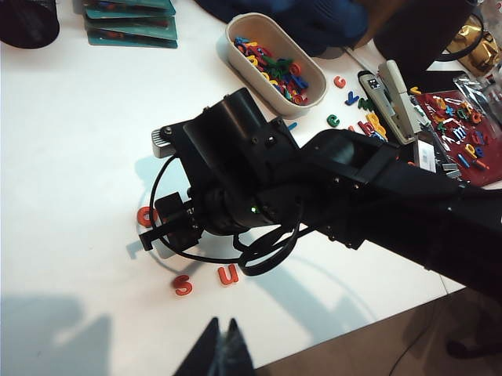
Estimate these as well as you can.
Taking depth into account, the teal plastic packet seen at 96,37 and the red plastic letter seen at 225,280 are 39 cm apart.
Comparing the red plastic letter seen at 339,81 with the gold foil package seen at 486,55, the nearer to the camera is the red plastic letter.
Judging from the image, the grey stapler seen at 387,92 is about 14 cm long.
